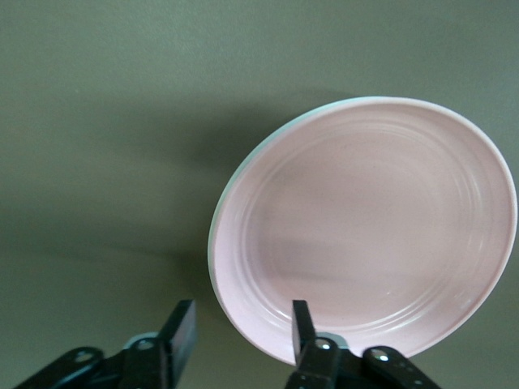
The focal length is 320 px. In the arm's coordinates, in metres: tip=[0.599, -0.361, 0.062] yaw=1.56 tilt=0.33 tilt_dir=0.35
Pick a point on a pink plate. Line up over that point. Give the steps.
Pink plate: at (371, 211)
Spot straight below the gripper: (237, 259)
Offset right in the picture ~ 0.098 m
Offset up in the picture ~ 0.024 m
Picture right, in the arm's axes = (cos(yaw), sin(yaw)) = (cos(1.56), sin(1.56)) = (0.011, 1.000)
Picture up, in the arm's axes = (-sin(yaw), cos(yaw)) = (-1.000, 0.011)
Move = offset right * picture right + offset up * picture up = 0.098 * (0.011, 1.000) + 0.024 * (-1.000, 0.011) = (-0.023, 0.098) m
Goal = tip + move = (0.599, -0.361) + (-0.023, 0.098) = (0.576, -0.263) m
Length of the move = sqrt((-0.023)**2 + 0.098**2) = 0.101 m
Lined up before moving (within 0.02 m)? 0.101 >= 0.02, so no
